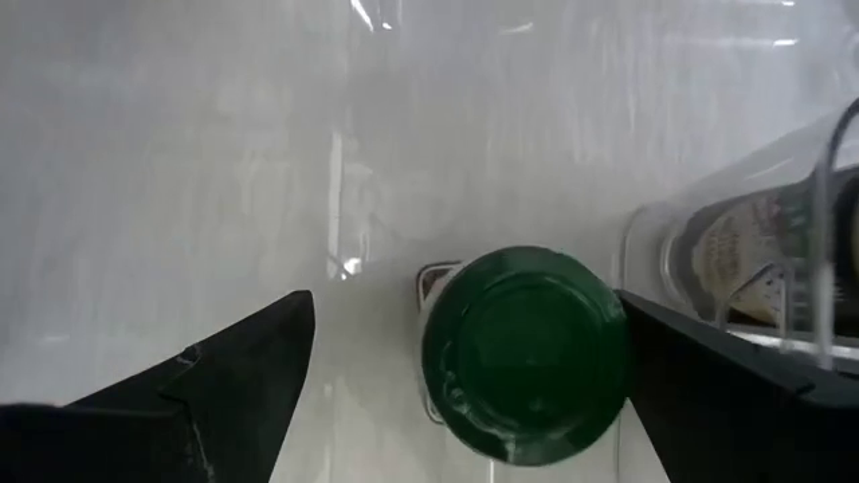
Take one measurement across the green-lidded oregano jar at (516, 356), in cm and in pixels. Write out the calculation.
Physical size ≈ 4.1 cm
Edges: (422, 356), (630, 356)
Size in pixels = 630 - 422 = 208 px
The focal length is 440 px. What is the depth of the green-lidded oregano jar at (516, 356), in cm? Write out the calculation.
Depth = focal length · physical size / size in pixels = 440 · 4.1 / 208 = 8.7 cm
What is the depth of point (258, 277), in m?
0.19
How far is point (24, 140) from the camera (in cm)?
19.1
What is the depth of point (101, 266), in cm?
18.8
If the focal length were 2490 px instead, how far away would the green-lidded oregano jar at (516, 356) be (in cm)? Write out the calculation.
Depth = focal length · physical size / size in pixels = 2490 · 4.1 / 208 = 49.1 cm
